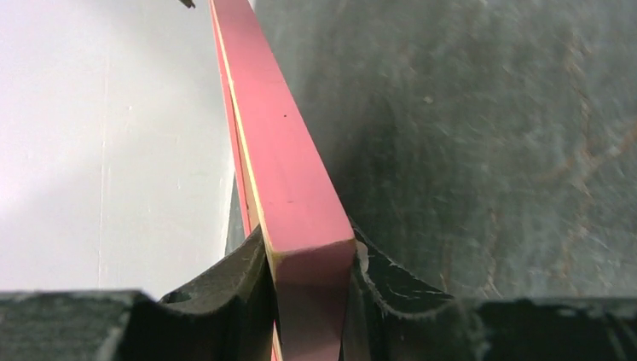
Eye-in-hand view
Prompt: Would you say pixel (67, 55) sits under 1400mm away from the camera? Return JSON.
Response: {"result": true}

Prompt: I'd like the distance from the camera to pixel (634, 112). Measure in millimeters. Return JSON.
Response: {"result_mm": 187}

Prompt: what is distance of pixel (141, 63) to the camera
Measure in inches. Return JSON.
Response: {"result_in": 25.2}

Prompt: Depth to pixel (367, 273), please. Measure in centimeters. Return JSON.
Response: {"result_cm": 8.7}

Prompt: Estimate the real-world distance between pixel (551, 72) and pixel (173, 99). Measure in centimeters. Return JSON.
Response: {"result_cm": 62.3}

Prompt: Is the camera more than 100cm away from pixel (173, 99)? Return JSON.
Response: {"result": false}

